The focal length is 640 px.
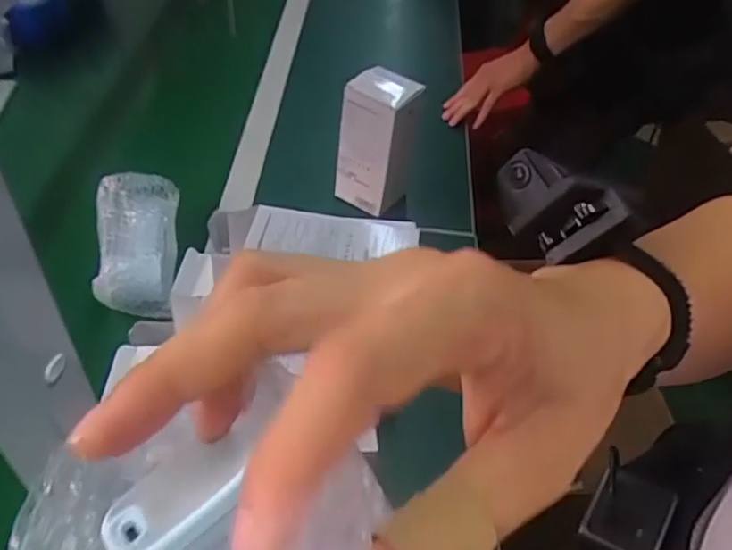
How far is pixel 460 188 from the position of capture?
90.6 cm

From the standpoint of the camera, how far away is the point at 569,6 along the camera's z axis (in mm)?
937

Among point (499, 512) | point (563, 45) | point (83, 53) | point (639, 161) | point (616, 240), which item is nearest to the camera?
point (499, 512)

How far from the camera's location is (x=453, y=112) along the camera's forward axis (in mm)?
981

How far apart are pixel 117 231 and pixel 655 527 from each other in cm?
56.9

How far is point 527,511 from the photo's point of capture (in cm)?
15.8

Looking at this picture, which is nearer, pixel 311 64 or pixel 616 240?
pixel 616 240

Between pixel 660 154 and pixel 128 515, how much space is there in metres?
1.620

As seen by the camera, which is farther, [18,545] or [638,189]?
[638,189]

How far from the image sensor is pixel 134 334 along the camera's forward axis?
59.8cm

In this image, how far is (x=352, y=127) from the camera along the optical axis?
29.03 inches

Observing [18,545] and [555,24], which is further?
[555,24]

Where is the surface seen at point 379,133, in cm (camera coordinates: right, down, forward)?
(1.6, -16.3, 73.4)

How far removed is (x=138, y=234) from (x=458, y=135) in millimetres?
490

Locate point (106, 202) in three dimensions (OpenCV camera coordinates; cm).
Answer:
(-29.6, -8.3, 72.9)

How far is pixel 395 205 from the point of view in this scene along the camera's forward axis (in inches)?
33.92

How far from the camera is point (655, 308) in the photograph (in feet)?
0.735

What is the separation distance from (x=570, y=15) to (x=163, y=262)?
0.686m

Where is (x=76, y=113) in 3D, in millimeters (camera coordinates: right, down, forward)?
(-554, -308, 1221)

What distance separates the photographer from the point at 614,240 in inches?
9.64

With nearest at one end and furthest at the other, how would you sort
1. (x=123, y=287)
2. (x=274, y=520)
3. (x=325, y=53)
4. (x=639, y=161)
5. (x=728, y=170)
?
(x=274, y=520) < (x=123, y=287) < (x=325, y=53) < (x=639, y=161) < (x=728, y=170)

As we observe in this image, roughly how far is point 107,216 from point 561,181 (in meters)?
0.582

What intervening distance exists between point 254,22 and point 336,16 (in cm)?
23.8
